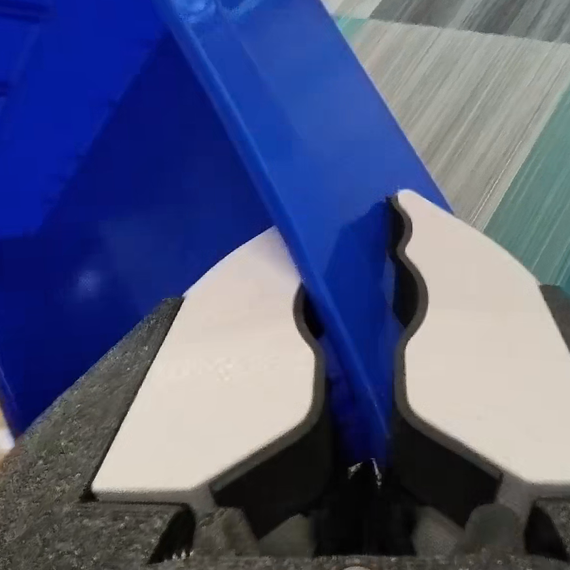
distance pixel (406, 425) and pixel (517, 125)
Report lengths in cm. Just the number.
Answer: 166.4
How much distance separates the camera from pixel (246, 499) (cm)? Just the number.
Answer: 7.1
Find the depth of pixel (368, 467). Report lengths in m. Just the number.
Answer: 0.108
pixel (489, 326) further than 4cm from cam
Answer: Yes.
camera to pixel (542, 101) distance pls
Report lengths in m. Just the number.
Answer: 1.482
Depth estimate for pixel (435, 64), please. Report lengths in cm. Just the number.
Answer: 176.4
